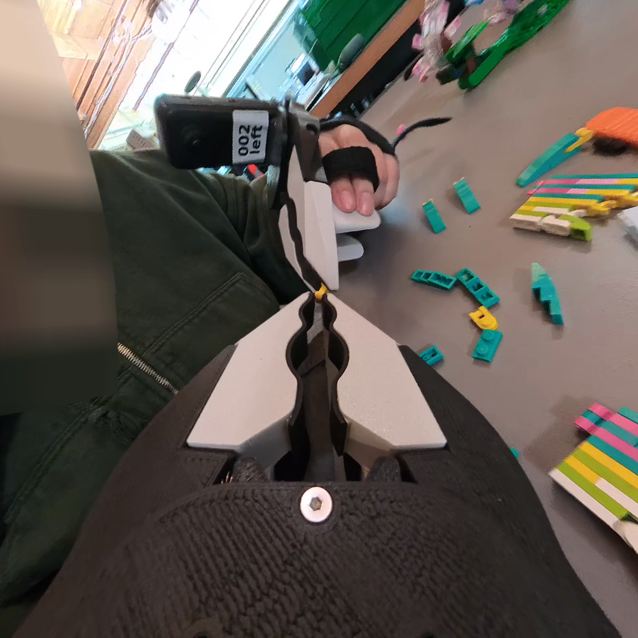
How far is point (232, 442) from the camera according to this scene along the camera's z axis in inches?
2.56

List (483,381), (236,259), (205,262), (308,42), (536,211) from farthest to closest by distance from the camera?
(308,42) → (236,259) → (205,262) → (536,211) → (483,381)

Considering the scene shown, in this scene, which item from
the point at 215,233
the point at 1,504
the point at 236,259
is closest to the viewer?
the point at 1,504

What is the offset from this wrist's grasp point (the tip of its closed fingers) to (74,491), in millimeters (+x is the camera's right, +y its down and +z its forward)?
(-176, 138, 40)

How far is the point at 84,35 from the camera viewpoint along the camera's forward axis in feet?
12.36

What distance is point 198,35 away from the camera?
14.553ft

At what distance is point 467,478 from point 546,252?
0.452 feet

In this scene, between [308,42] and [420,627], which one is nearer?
[420,627]

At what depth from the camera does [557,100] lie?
199 millimetres

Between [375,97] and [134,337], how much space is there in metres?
0.70

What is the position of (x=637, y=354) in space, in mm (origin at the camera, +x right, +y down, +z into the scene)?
(114, 13, 96)

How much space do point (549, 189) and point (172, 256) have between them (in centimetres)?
31.4

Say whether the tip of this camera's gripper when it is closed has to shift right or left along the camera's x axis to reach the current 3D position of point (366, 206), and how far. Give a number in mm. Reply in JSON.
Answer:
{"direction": "right", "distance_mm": 31}

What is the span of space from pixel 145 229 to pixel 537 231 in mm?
331

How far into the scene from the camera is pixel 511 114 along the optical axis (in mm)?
226

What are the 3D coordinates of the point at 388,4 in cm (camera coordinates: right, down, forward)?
(14.6, -65.8, 55.9)

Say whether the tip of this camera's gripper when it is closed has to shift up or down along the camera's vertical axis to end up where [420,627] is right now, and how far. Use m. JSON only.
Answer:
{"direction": "down", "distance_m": 0.057}

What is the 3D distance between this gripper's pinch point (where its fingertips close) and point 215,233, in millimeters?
245

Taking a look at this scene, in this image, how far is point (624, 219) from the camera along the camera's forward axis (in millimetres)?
121

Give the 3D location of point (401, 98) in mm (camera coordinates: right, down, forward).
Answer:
(143, -381, 462)

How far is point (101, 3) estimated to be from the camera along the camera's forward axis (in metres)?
3.66

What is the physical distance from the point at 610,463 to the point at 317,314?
25.8 cm

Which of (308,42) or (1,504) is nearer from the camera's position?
(1,504)

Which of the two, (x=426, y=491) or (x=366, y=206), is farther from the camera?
(x=366, y=206)

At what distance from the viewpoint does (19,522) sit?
0.18m

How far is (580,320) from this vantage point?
0.11 m

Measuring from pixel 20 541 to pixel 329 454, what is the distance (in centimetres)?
21.4
